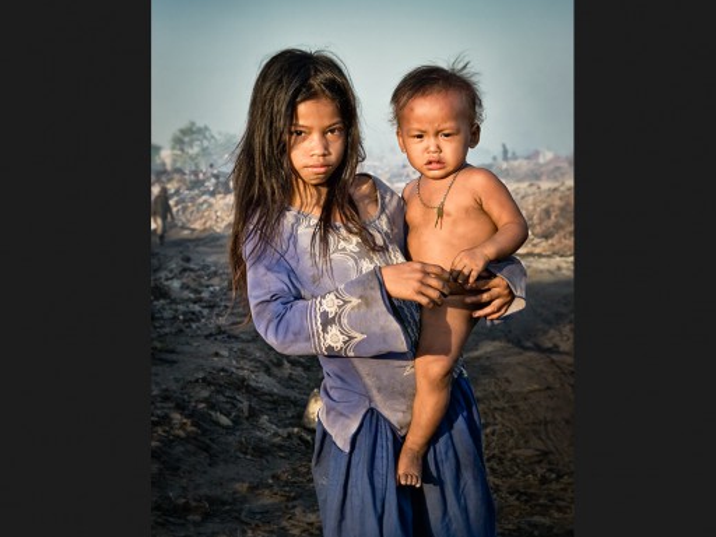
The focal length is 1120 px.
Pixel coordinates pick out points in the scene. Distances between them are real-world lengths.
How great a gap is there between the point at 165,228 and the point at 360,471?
491 cm

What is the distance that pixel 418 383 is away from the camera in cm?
294

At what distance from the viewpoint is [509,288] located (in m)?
2.94

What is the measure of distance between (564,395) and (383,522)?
3.83m

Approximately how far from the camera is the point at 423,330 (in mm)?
2974

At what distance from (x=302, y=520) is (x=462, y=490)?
228cm

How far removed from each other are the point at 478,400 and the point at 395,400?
3564 millimetres

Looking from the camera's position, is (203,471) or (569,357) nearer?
(203,471)

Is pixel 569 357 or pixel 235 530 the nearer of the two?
pixel 235 530

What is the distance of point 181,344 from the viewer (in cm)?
662

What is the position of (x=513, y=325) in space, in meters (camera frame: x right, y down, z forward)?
(1.02, 0.37, 7.36)

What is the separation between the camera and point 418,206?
3.12 meters

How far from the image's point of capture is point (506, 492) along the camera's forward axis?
18.4 feet

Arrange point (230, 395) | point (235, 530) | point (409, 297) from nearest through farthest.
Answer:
point (409, 297) < point (235, 530) < point (230, 395)

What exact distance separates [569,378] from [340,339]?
4358 millimetres

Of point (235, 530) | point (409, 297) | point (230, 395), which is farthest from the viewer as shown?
point (230, 395)

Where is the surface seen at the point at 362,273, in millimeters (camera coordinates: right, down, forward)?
(13, 13, 2896)

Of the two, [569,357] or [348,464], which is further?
[569,357]

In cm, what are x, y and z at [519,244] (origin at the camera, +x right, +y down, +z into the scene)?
(43, -6, 296)

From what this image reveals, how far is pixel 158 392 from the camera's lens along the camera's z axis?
6011 mm

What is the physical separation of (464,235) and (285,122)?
0.58 m

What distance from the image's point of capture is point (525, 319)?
7.31 m

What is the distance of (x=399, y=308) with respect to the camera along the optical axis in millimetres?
2933
